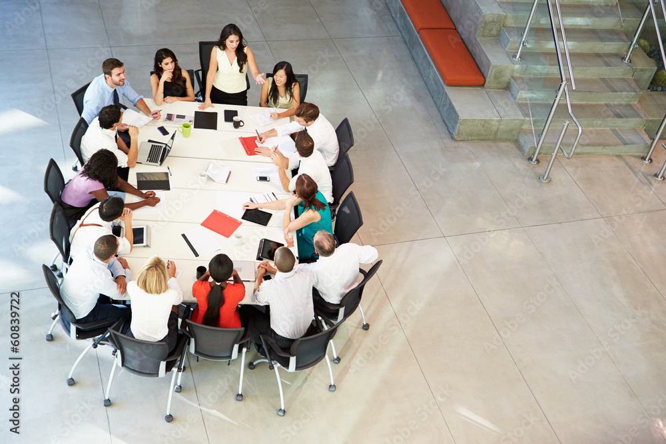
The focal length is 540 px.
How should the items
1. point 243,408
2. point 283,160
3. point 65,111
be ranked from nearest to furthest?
point 243,408, point 283,160, point 65,111

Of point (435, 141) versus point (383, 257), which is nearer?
point (383, 257)

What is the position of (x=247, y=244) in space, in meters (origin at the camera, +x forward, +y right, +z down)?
(4.36, -0.69, 0.18)

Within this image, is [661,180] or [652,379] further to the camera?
[661,180]

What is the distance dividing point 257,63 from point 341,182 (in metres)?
3.07

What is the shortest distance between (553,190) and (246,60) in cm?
390

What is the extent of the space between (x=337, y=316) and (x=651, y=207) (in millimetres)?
4412

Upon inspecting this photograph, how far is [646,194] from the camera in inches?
261

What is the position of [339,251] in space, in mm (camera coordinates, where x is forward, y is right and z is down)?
(4172, 54, 226)

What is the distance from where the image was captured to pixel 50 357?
14.0 feet

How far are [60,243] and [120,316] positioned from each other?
744 millimetres

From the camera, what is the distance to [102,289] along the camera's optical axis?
3729 millimetres

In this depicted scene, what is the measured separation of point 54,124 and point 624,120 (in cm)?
701

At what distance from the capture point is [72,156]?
577 cm

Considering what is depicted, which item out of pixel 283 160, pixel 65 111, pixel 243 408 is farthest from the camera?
pixel 65 111

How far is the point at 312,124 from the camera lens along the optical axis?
5.25 metres

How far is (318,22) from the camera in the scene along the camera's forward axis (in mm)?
8406

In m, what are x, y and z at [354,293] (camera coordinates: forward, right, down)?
(4.28, 0.17, 0.56)

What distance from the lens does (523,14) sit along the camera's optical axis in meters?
6.98

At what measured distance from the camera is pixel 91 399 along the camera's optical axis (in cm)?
408

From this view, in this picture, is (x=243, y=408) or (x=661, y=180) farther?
(x=661, y=180)

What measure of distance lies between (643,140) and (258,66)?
17.1ft

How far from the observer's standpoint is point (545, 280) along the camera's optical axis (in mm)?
5539
